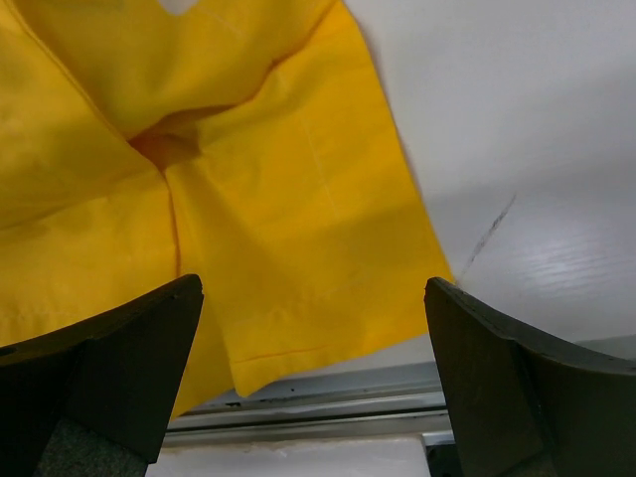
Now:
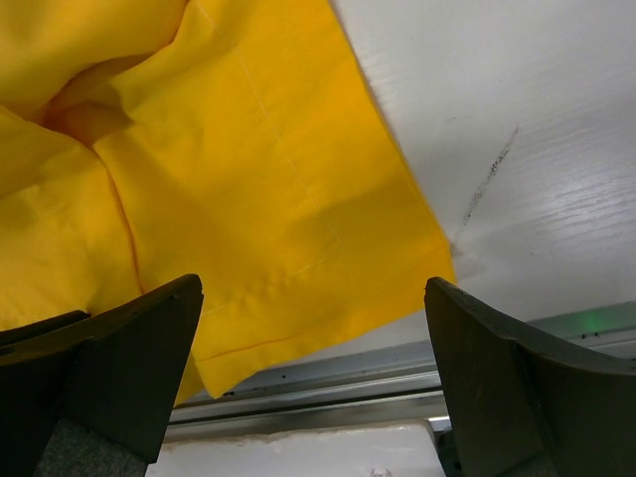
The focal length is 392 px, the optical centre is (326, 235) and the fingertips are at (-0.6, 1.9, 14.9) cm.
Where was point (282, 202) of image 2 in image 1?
[319, 234]
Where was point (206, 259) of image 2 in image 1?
[248, 276]
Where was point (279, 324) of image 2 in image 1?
[306, 336]
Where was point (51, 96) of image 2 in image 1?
[145, 128]
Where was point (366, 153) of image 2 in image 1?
[396, 202]
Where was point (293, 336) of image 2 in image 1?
[317, 348]
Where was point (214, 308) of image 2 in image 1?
[252, 318]
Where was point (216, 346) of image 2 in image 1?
[251, 350]
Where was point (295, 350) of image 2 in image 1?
[317, 360]
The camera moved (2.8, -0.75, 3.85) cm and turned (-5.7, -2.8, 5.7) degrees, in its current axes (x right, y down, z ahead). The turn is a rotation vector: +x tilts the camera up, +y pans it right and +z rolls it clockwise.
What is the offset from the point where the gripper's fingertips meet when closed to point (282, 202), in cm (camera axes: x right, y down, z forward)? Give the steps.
Same point in image 1: (319, 234)
Lens distortion: small
Without the rotation = (319, 234) rotated by (5.7, 2.8, -5.7) degrees = (336, 195)
Disparity in x = 336 - 282 = 54 px
Pixels from centre = 336 - 326 = 10 px
Depth = (focal length * move right - pixels from centre * move ahead) / disparity = (392 * 2.8 - 10 * 3.85) / 54 = (1097.6 - 38.5) / 54 = 1059.1 / 54 = 19.6 cm
Right of the camera = (x - centre x) * depth / focal length = (282 - 326) * 19.6 / 392 = -2.2 cm
Down from the camera = (y - centre y) * depth / focal length = (202 - 235) * 19.6 / 392 = -1.7 cm
From the fingertips = (right, down, depth) - fingertips = (-2.2, -1.7, 19.6) - (-0.6, 1.9, 14.9) = (-1.6, -3.6, 4.7) cm
Between the fingers? no
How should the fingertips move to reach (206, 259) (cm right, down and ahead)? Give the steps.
Same point in image 1: (248, 276)
Lens distortion: small
Without the rotation = (248, 276) rotated by (5.7, 2.8, -5.7) degrees = (271, 243)
Disparity in x = 271 - 206 = 65 px
Pixels from centre = 271 - 326 = -55 px
Depth = (focal length * move right - pixels from centre * move ahead) / disparity = (392 * 2.8 - (-55) * 3.85) / 65 = (1097.6 - (-211.75)) / 65 = 1309.35 / 65 = 20.1 cm
Right of the camera = (x - centre x) * depth / focal length = (206 - 326) * 20.1 / 392 = -6.2 cm
Down from the camera = (y - centre y) * depth / focal length = (259 - 235) * 20.1 / 392 = 1.2 cm
From the fingertips = (right, down, depth) - fingertips = (-6.2, 1.2, 20.1) - (-0.6, 1.9, 14.9) = (-5.6, -0.7, 5.2) cm
Between the fingers? no
